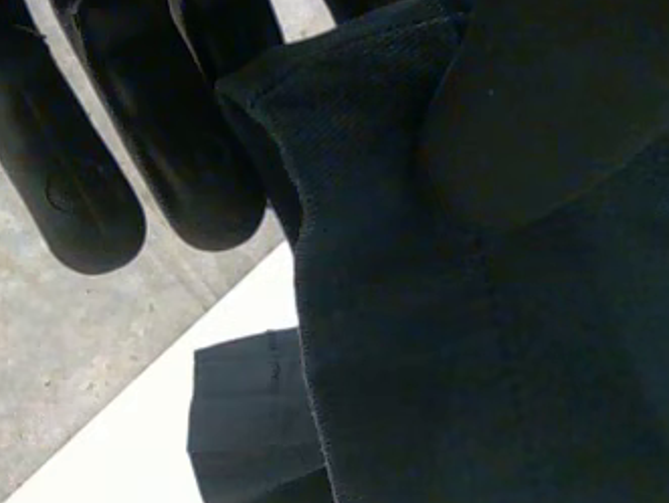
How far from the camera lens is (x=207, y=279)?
0.73 metres

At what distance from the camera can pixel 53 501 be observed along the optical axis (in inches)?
22.90

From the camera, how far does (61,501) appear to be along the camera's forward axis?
0.57 m

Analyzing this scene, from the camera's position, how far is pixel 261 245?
0.76 meters
